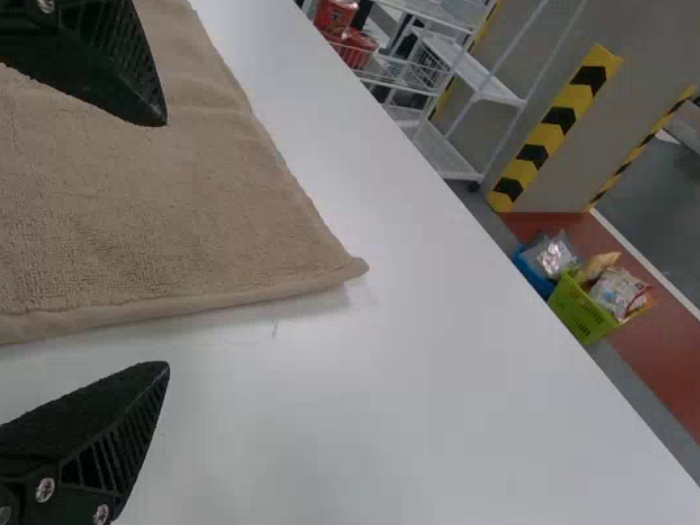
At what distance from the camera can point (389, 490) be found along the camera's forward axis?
0.232 meters

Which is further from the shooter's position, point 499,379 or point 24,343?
point 499,379

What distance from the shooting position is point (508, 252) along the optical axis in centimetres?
215.0

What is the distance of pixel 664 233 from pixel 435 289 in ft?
11.092

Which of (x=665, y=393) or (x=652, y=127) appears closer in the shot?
(x=665, y=393)

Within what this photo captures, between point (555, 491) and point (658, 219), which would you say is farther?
point (658, 219)

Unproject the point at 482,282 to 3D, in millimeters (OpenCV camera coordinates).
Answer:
(98, 14, 381)

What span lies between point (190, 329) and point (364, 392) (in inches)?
3.62

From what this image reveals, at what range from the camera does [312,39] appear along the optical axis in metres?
0.607

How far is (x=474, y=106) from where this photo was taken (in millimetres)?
2315

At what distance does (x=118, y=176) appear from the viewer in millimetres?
304

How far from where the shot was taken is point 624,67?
76.83 inches

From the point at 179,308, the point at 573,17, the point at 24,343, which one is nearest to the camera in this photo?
the point at 24,343

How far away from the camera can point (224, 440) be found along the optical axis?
21.9 cm

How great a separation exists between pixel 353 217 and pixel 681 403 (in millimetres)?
1990

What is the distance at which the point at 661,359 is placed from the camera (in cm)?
203.2

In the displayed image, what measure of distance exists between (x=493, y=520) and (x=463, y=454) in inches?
1.27

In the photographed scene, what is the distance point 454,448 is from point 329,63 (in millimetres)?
455

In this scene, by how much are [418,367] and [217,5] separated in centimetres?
48.1

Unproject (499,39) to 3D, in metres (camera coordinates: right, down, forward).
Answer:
(0.667, -0.999, 2.241)

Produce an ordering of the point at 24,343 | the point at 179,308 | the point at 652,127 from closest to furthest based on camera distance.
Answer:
the point at 24,343, the point at 179,308, the point at 652,127

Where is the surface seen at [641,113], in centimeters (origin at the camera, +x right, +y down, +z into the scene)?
(133.2, -68.3, 227.2)

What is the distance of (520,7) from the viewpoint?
2.134 meters
